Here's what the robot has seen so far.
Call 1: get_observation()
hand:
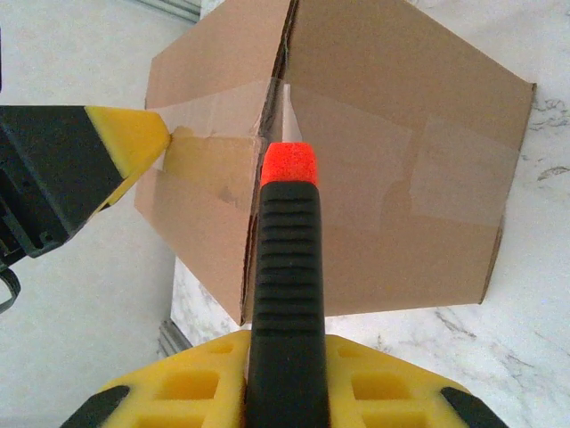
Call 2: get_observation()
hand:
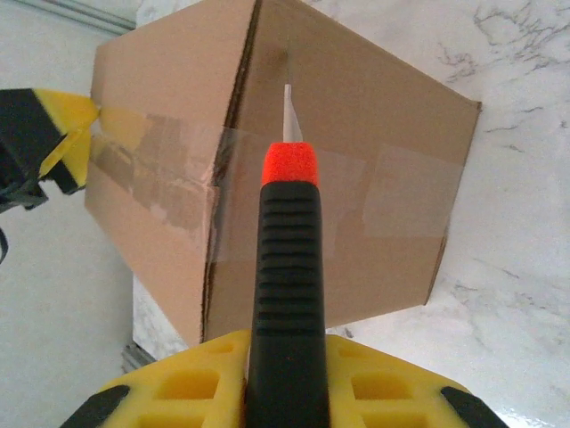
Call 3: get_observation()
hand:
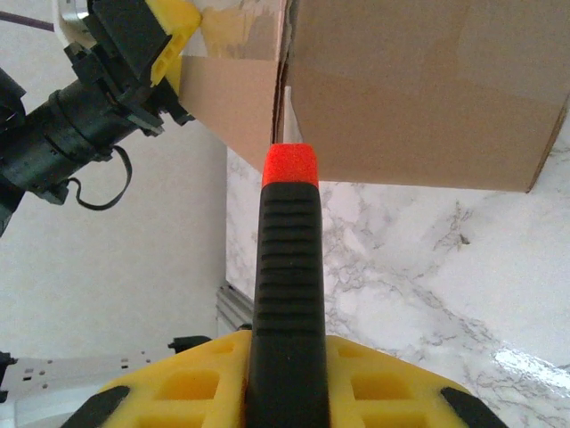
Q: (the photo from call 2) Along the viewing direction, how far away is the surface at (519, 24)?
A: 7.6 inches
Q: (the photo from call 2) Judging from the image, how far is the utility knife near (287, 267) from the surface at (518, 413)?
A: 8.0 inches
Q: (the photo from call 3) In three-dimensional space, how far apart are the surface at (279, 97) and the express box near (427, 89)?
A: 2.6 inches
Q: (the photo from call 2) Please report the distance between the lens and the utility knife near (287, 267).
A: 2.8 inches
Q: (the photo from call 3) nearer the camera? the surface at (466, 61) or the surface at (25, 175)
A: the surface at (466, 61)
